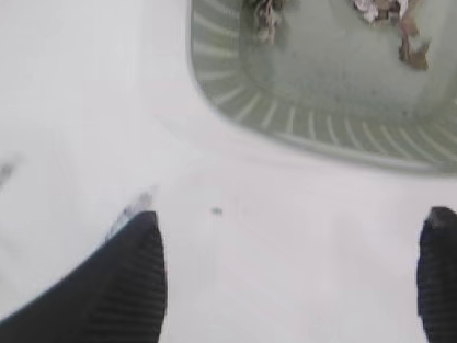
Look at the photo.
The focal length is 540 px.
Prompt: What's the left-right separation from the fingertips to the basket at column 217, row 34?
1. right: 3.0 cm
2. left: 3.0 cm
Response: 2

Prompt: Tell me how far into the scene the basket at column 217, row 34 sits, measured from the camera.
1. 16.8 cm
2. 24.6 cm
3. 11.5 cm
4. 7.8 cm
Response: 2

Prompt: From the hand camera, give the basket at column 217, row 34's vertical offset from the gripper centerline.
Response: up: 0.4 cm

